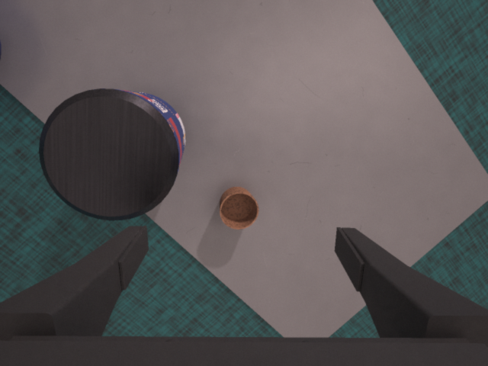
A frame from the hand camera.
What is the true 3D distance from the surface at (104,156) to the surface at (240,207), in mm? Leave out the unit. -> 152
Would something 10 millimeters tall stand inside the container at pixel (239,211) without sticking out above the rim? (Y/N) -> Y.
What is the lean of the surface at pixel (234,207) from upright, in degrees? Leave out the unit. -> 90
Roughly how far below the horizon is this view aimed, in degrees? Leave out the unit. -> 74
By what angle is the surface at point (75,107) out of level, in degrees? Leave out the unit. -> 1
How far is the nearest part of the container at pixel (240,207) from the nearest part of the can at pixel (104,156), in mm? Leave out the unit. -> 49
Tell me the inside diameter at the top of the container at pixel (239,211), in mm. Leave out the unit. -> 32
